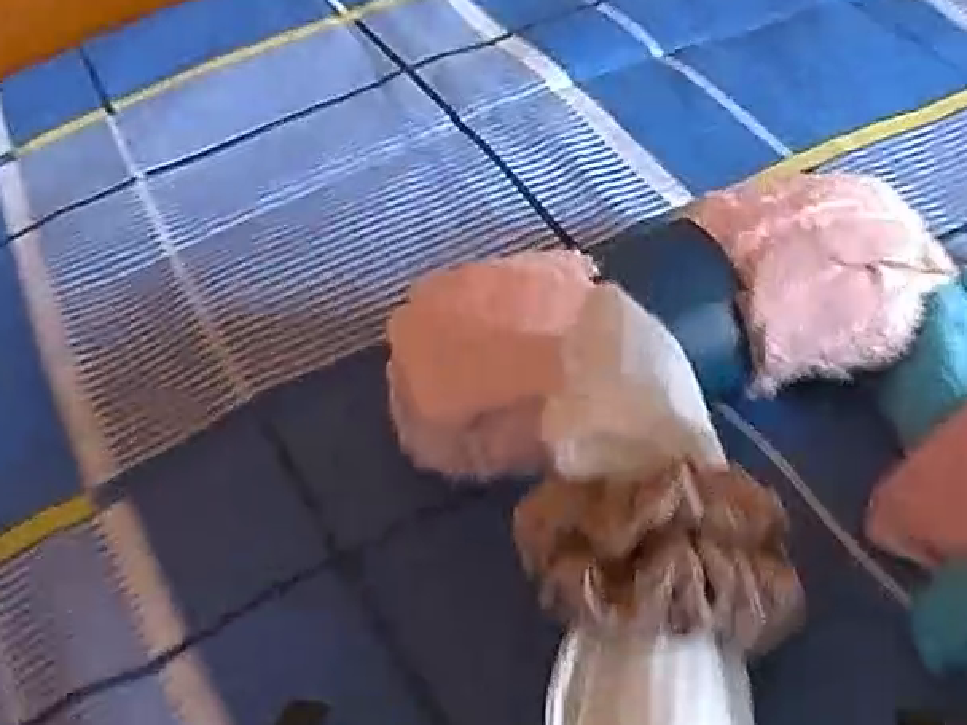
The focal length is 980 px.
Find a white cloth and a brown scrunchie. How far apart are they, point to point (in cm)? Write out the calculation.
White cloth: at (645, 714), depth ≈ 16.1 cm
Brown scrunchie: at (681, 550), depth ≈ 16.6 cm
Offset across the image ≈ 2.8 cm
Depth offset = 16.6 − 16.1 = 0.5 cm
Distance = √(offset across the image² + depth offset²) = √(2.8² + 0.5²) = 2.8 cm
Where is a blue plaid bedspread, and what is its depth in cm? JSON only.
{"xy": [8, 448], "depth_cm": 21.0}
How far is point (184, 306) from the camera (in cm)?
23.9
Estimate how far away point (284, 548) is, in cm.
20.0
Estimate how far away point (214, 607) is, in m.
0.191
